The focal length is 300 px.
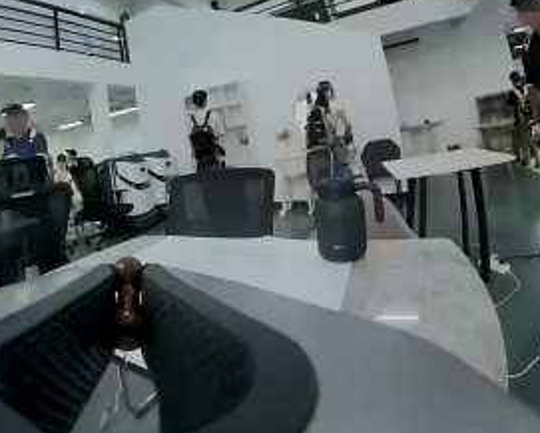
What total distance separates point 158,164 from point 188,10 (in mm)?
2475

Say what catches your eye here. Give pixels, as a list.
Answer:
- slim dark red-brown spoon [128, 304]

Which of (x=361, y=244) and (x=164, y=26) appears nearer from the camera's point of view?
(x=361, y=244)

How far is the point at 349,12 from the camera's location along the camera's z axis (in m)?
4.433

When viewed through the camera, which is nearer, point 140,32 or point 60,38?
point 60,38

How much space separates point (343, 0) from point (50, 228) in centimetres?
538.1

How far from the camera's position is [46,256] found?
1172mm

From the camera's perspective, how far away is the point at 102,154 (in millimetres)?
3918

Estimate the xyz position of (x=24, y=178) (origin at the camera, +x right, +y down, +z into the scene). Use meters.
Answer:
(-0.952, -0.101, 0.931)

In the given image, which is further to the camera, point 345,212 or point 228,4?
point 228,4

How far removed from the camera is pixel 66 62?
3.207m

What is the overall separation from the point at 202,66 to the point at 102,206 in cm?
248.2

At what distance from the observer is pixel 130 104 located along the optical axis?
15.903 feet

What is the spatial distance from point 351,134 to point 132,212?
9.371 ft

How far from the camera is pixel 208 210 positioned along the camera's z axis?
1218 millimetres

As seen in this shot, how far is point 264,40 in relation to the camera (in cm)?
374.1

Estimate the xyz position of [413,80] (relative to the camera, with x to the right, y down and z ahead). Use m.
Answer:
(2.372, -1.917, 4.662)

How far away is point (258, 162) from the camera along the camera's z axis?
4.210m
